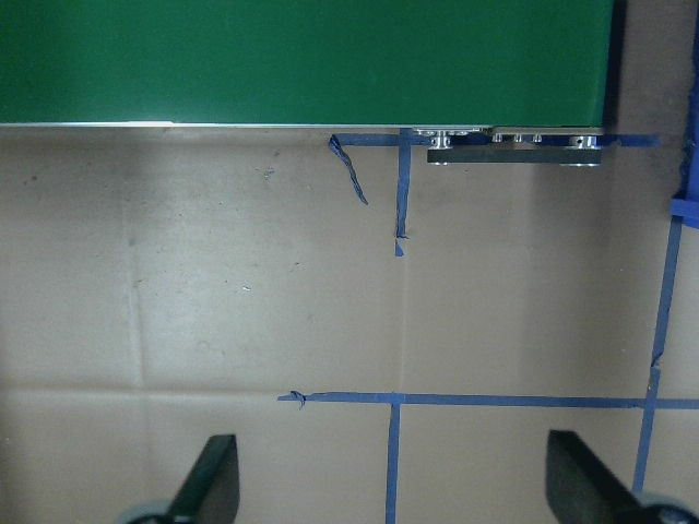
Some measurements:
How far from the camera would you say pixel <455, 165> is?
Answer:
439 millimetres
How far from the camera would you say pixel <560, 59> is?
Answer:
352 millimetres
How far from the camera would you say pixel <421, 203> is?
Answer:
447 millimetres
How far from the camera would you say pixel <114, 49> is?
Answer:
360 millimetres
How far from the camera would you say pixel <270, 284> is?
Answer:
467 millimetres
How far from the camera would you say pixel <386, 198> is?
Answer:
447 millimetres
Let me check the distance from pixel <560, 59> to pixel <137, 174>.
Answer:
354 millimetres
